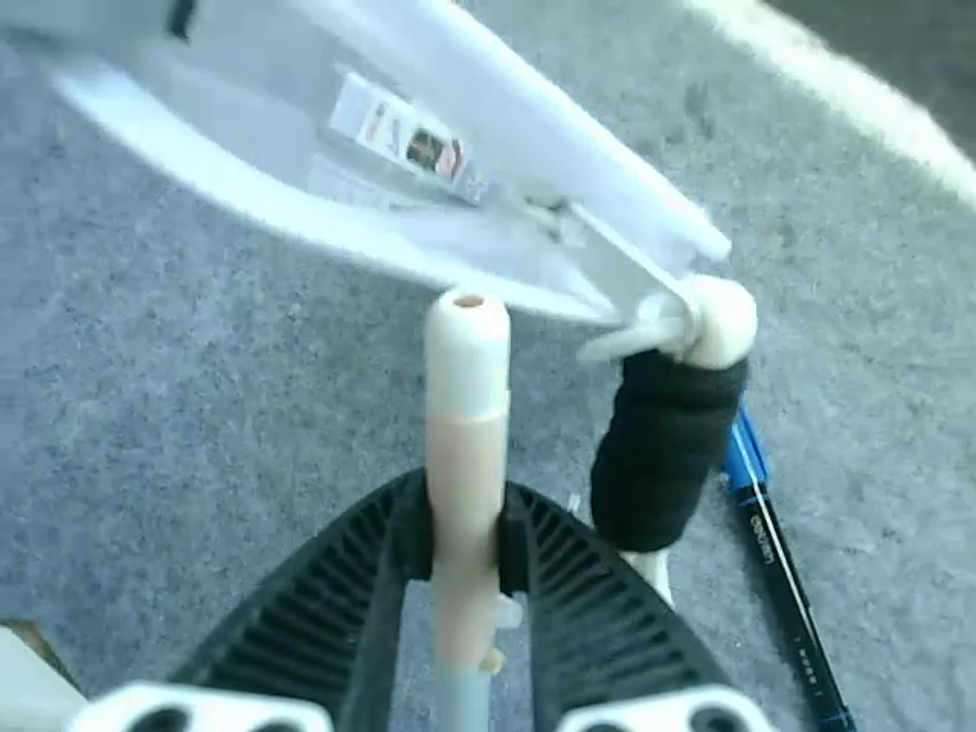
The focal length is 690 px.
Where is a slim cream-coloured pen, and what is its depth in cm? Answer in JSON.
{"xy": [468, 328], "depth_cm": 10.7}
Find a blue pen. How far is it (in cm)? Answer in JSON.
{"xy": [743, 465], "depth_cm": 23.0}
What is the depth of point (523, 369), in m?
0.26
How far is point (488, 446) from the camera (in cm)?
11.6
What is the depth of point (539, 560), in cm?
10.6
